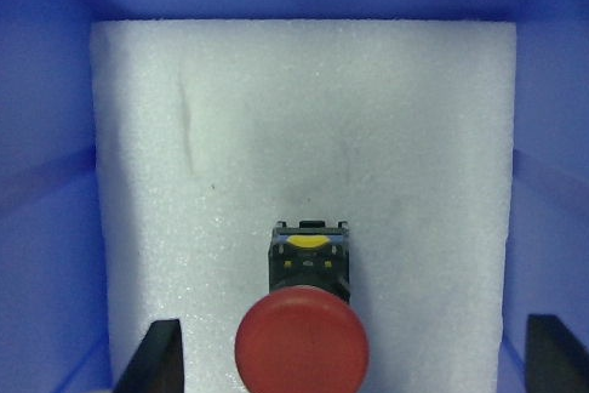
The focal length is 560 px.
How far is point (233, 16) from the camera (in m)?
0.227
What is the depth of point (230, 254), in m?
0.234
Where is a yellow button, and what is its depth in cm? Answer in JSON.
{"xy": [309, 243], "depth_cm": 19.2}
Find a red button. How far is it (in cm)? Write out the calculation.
Pixel: (301, 341)
Opposite edges: (235, 351), (367, 351)
Size in pixels = 367 - 235 = 132 px
Physical size ≈ 3.7 cm
Depth = focal length · physical size / size in pixels = 560 · 3.7 / 132 = 15.7 cm
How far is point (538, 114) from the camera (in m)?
0.199
